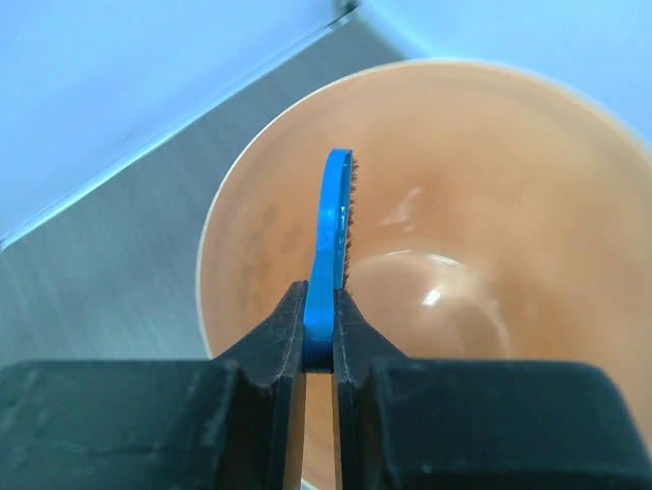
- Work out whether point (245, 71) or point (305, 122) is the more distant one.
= point (245, 71)
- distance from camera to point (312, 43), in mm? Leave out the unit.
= 589
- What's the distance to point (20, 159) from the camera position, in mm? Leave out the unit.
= 534
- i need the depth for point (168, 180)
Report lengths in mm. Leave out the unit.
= 537
